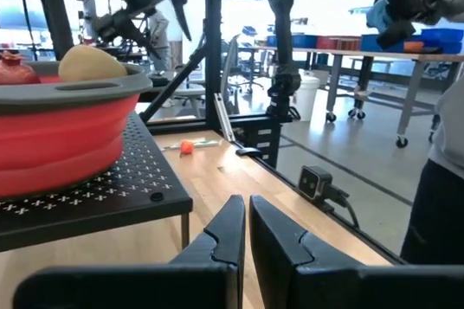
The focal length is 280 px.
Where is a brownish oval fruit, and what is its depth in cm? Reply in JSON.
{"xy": [87, 65], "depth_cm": 24.5}
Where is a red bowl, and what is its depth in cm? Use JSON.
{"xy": [13, 156], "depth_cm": 16.3}
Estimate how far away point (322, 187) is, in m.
0.45
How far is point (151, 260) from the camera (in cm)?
33.8
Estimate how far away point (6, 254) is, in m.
0.34
